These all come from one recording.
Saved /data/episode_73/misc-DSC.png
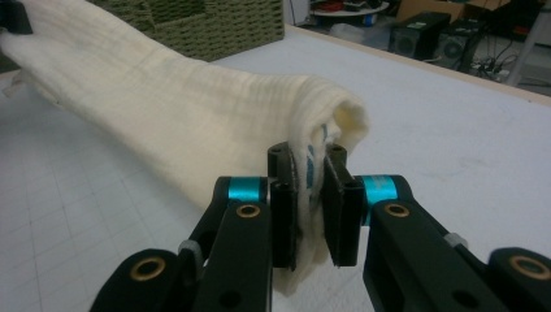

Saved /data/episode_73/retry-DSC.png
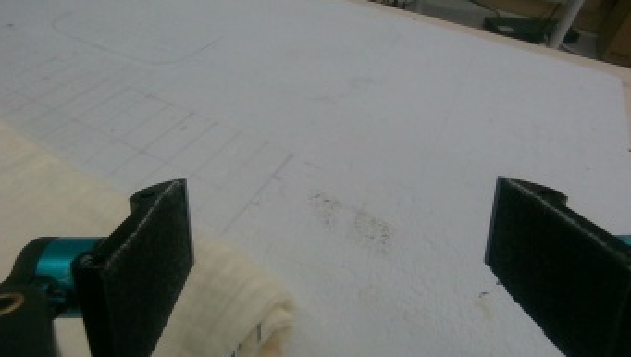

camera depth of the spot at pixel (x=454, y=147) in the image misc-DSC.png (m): 0.268
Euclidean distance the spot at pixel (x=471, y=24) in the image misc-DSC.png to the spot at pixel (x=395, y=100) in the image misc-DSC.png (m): 1.662
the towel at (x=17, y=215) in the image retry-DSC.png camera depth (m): 0.170
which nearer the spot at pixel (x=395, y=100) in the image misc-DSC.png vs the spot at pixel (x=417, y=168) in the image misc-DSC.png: spot at pixel (x=417, y=168) in the image misc-DSC.png
